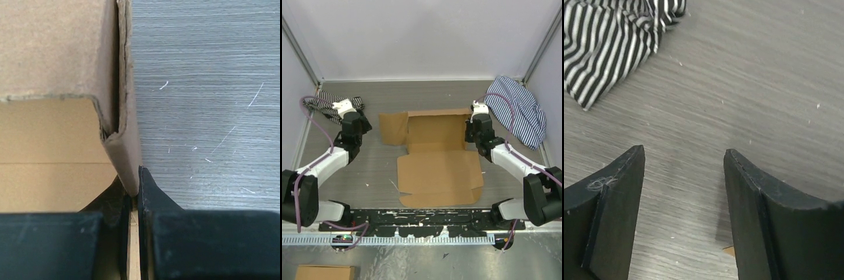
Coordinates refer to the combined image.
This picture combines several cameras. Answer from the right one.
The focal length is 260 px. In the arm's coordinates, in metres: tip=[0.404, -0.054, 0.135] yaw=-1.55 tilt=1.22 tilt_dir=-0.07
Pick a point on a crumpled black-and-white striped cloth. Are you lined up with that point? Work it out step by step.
Crumpled black-and-white striped cloth: at (592, 20)
Spot straight below the gripper: (652, 175)
Gap right in the image: about -0.074 m
Gap up in the image: about 0.150 m
Image right, in the arm's axes = (cos(yaw), sin(yaw)) = (cos(-1.55), sin(-1.55)) = (0.021, -1.000)
Image up, in the arm's axes = (-sin(yaw), cos(yaw)) = (1.000, 0.021)
Move = gap right * image right + gap up * image up = -0.074 * (0.021, -1.000) + 0.150 * (1.000, 0.021) = (0.148, 0.077) m
Target = tip + move = (0.404, -0.054) + (0.148, 0.077) = (0.552, 0.023) m
Distance to move = sqrt(0.148^2 + 0.077^2) = 0.167 m
Lined up (within 0.02 m)? 0.167 >= 0.02, so no
